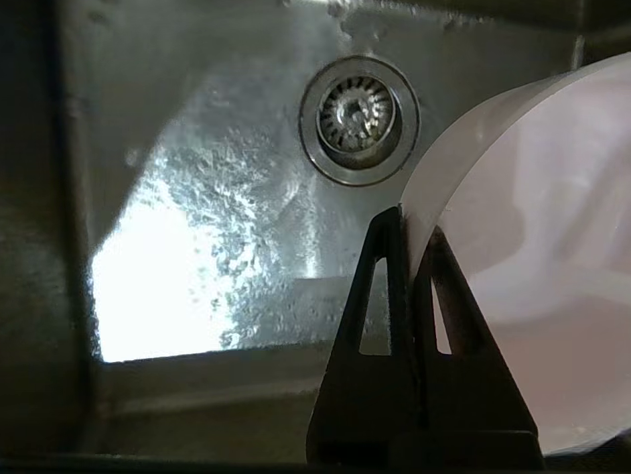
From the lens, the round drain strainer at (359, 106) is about 40.6 centimetres away.
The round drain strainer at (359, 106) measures 11.7 centimetres across.
